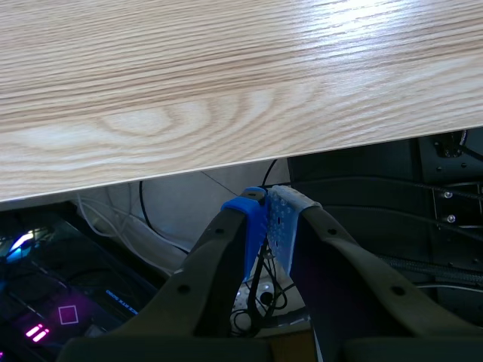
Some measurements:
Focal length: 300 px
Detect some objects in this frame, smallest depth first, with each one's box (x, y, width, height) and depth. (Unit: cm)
1. black cable: [376, 254, 107, 30], 34.1 cm
2. black cable: [457, 145, 26, 17], 34.9 cm
3. black cable: [324, 204, 159, 38], 36.1 cm
4. black cable: [278, 176, 205, 25], 37.1 cm
5. black cable: [271, 259, 17, 51], 86.3 cm

